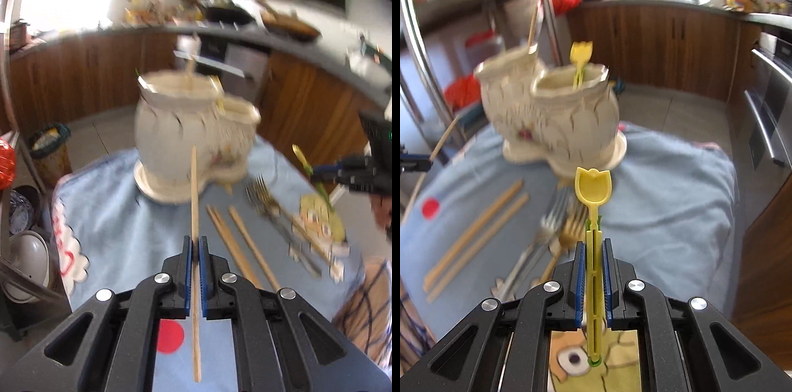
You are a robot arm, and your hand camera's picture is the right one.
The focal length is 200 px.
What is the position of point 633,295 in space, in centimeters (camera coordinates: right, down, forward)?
(1.5, 3.9, 7.2)

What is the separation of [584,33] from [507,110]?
1491 mm

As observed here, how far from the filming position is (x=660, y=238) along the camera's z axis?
188mm

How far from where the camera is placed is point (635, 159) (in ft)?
0.847

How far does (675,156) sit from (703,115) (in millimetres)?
1272

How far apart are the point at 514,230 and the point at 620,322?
0.599 ft

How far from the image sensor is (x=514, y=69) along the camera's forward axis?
17.1 centimetres

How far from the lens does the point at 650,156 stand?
0.838ft

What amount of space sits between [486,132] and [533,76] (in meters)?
0.213

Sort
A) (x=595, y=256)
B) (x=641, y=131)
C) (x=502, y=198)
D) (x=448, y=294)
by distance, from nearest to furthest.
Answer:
(x=595, y=256)
(x=448, y=294)
(x=502, y=198)
(x=641, y=131)

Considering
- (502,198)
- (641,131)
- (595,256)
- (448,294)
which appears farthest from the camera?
(641,131)

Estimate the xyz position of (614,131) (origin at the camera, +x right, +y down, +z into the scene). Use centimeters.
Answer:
(2.0, -6.9, 20.8)

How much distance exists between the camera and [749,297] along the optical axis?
37.4 cm

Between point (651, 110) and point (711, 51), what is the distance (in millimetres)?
634

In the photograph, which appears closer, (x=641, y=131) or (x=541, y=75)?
(x=541, y=75)

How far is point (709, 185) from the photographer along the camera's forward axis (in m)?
0.216

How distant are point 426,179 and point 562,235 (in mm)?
868

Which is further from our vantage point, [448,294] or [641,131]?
[641,131]

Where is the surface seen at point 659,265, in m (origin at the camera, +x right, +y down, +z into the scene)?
(0.059, 0.064, 0.172)

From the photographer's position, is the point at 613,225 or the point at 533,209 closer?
the point at 613,225

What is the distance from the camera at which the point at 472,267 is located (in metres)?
0.190

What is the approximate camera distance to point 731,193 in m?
0.212

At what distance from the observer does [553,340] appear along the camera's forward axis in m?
0.140
